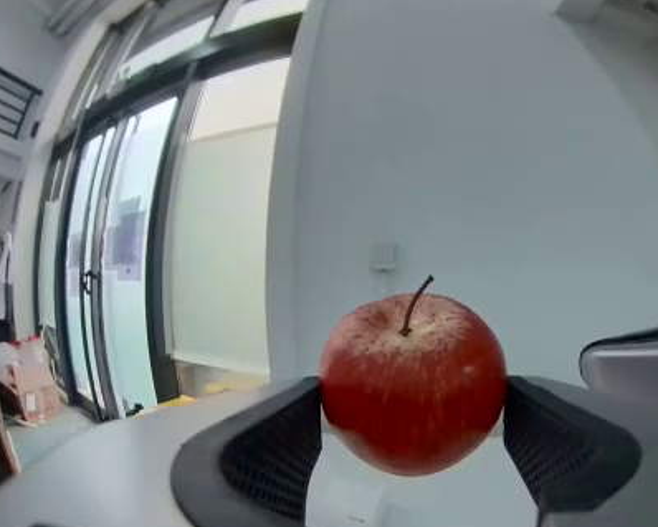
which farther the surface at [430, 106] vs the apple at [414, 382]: surface at [430, 106]
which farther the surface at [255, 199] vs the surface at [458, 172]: surface at [255, 199]
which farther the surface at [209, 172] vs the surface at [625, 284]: surface at [209, 172]
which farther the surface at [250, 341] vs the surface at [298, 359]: surface at [250, 341]
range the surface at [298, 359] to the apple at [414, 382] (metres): 0.74
